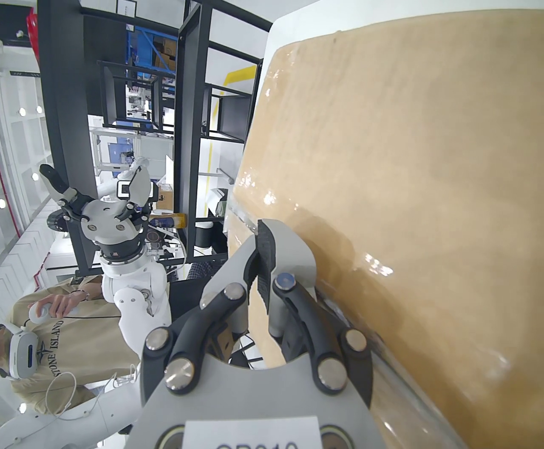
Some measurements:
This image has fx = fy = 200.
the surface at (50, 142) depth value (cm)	42.9
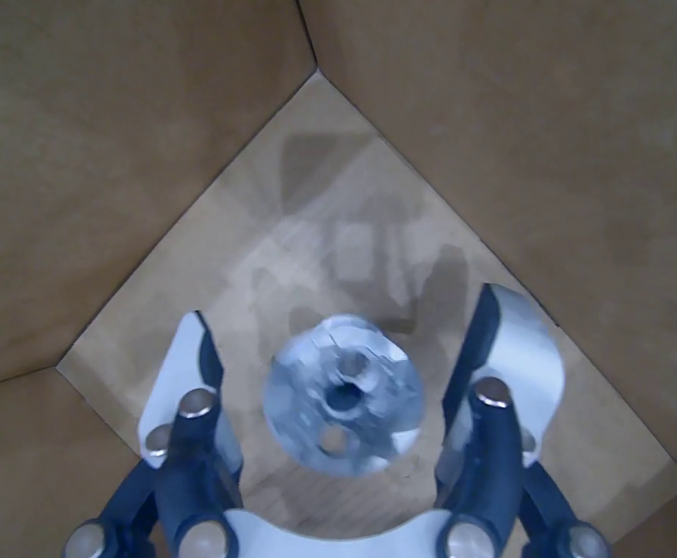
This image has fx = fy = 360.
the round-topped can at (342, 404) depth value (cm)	13.9
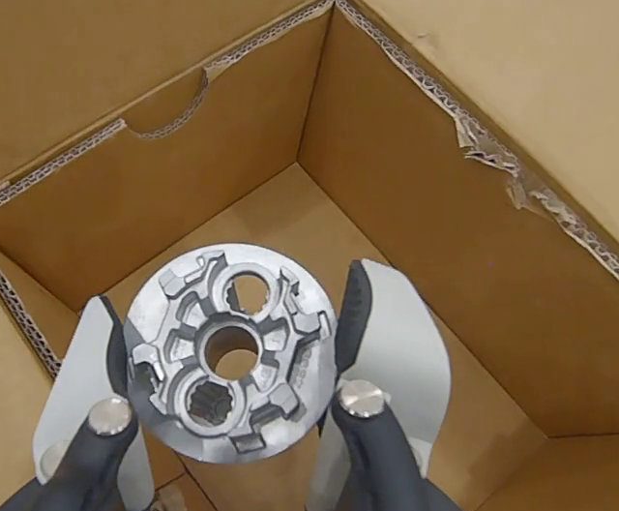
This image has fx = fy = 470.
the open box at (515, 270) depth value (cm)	28.2
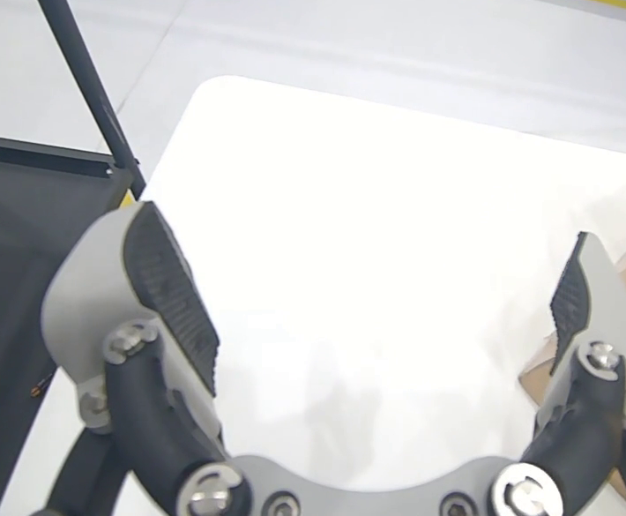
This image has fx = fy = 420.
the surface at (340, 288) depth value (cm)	30.1
